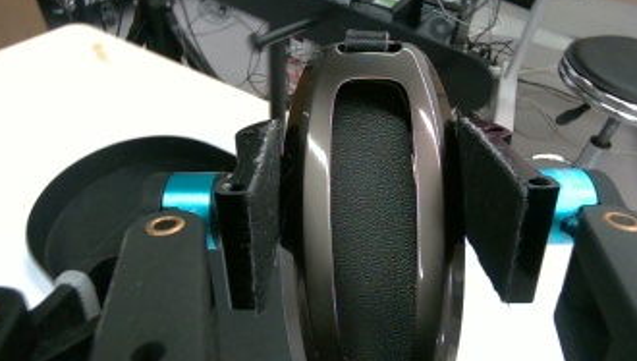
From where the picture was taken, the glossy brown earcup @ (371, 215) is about 95 millimeters away.
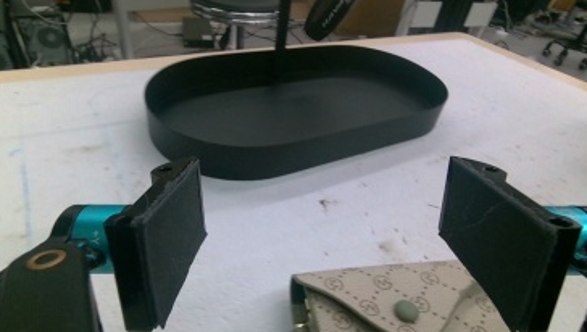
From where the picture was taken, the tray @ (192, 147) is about 242 millimeters away.
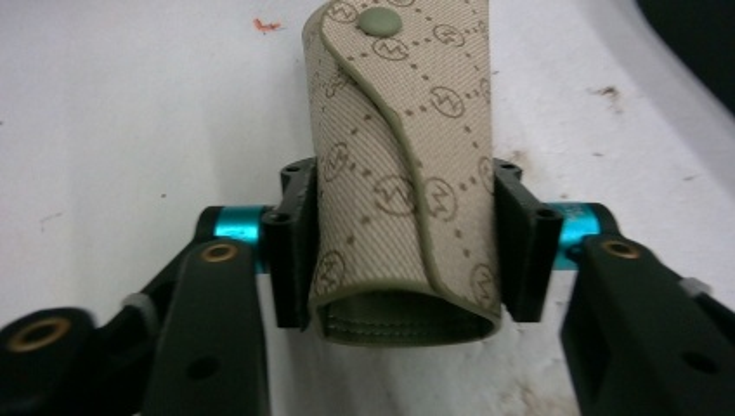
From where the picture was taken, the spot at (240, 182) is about 154 millimeters away.
